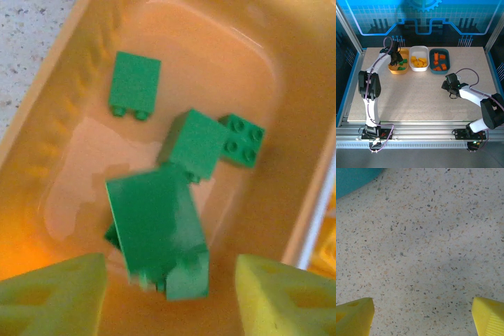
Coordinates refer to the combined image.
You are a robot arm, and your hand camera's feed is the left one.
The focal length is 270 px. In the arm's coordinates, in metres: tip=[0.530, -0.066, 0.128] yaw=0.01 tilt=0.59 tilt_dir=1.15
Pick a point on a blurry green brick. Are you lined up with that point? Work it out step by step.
Blurry green brick: at (155, 234)
Going straight down, the gripper lands at: (141, 234)
Error right in the picture ≈ 0.009 m
Error up in the picture ≈ 0.000 m
Picture right, in the arm's axes = (cos(yaw), sin(yaw)) = (cos(0.01), sin(0.01)) = (1.000, 0.010)
Picture up, in the arm's axes = (-sin(yaw), cos(yaw)) = (-0.010, 1.000)
Move = error right × picture right + error up × picture up = 0.009 × (1.000, 0.010) + 0.000 × (-0.010, 1.000) = (0.009, 0.000) m
New position = tip + move = (0.530, -0.066) + (0.009, 0.000) = (0.539, -0.066) m
Length of the move = √(0.009² + 0.000²) = 0.009 m
Lined up (within 0.02 m)? 0.009 < 0.02, so yes
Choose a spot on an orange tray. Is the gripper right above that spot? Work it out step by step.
Orange tray: at (5, 182)
Going straight down, the gripper lands at: (141, 234)
Error right in the picture ≈ -0.068 m
Error up in the picture ≈ 0.029 m
Picture right, in the arm's axes = (cos(yaw), sin(yaw)) = (cos(0.01), sin(0.01)) = (1.000, 0.010)
Picture up, in the arm's axes = (-sin(yaw), cos(yaw)) = (-0.010, 1.000)
Move = error right × picture right + error up × picture up = -0.068 × (1.000, 0.010) + 0.029 × (-0.010, 1.000) = (-0.068, 0.028) m
New position = tip + move = (0.530, -0.066) + (-0.068, 0.028) = (0.462, -0.038) m
Length of the move = √((-0.068)² + 0.028²) = 0.074 m
Lined up (within 0.02 m)? 0.074 ≥ 0.02, so no
